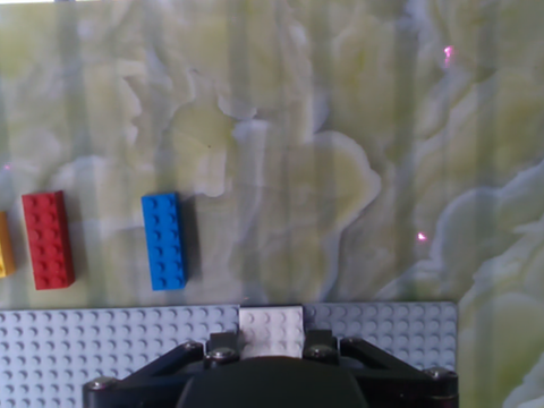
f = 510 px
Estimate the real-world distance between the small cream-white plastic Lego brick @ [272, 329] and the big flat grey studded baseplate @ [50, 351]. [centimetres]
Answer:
Roughly 11.8 cm
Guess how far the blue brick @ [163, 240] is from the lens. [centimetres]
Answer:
Roughly 25.3 cm
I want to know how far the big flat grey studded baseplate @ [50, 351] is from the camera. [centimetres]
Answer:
Roughly 27.0 cm
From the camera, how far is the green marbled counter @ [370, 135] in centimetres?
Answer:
Roughly 25.3 cm
